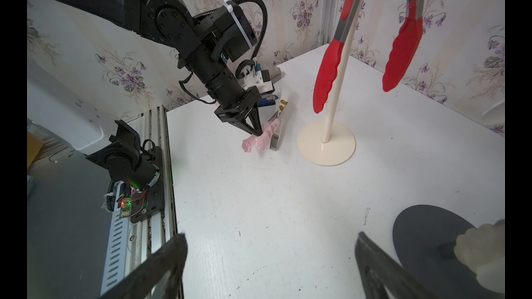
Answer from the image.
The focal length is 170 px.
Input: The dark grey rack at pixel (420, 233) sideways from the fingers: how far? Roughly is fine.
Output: right: 0.25 m
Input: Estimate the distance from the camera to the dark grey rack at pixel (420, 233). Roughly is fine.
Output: 0.28 m
